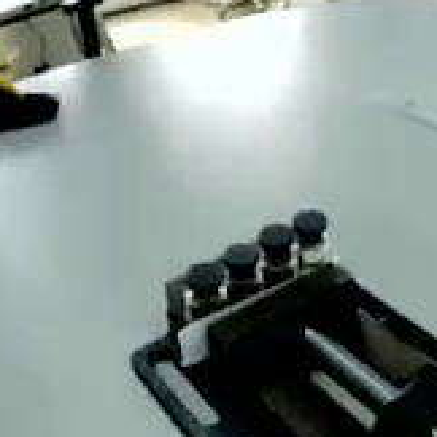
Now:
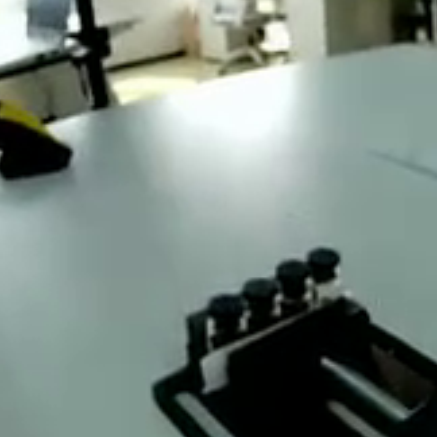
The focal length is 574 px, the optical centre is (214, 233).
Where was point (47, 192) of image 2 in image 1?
[33, 148]
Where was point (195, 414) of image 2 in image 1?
[175, 385]
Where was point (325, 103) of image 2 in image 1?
[323, 53]
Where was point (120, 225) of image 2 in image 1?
[106, 181]
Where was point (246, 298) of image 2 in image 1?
[227, 266]
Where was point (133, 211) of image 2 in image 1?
[120, 166]
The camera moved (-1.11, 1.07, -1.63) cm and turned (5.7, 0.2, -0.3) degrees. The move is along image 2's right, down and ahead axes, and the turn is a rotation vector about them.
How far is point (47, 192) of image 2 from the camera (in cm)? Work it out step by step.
Same point in image 1: (33, 148)
Lens distortion: too large to triangulate
Depth by eye ~ 60.9 cm
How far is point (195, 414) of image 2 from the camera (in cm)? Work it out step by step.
Same point in image 1: (175, 385)
Lens distortion: too large to triangulate
Depth by eye ~ 30.2 cm
